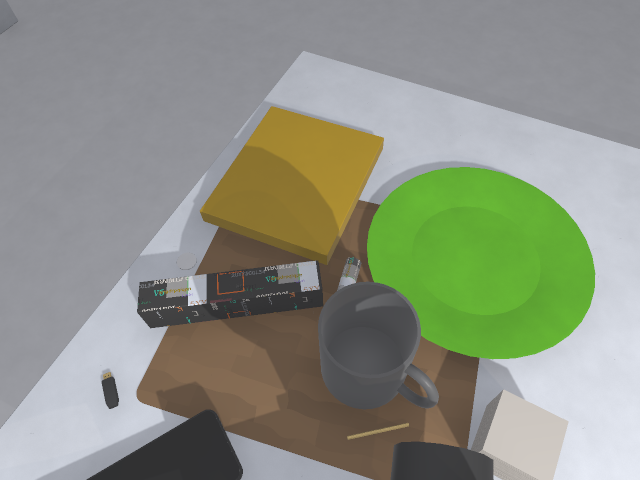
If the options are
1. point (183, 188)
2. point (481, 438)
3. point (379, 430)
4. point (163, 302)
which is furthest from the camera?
point (183, 188)

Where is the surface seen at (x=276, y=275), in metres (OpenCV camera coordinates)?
(-0.048, 0.039, 0.531)

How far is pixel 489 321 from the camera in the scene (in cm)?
53.7

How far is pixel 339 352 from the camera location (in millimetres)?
525

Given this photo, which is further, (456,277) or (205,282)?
(456,277)

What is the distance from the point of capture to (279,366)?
1.713 feet

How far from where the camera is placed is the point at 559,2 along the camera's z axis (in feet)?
6.509

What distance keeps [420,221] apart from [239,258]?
0.761 feet

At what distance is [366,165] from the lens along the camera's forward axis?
0.641 metres

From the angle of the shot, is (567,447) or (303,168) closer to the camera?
(567,447)

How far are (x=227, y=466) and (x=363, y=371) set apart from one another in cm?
16.3

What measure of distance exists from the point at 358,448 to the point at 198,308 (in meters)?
0.219

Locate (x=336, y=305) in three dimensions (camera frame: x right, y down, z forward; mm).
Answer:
(16, 63, 467)

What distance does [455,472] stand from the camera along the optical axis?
0.356 m

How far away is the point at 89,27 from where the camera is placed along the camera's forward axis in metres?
1.976

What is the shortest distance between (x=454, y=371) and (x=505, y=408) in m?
0.082

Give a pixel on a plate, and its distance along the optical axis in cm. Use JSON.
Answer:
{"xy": [483, 261], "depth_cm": 58.1}

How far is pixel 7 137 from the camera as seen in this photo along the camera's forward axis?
164.6 cm
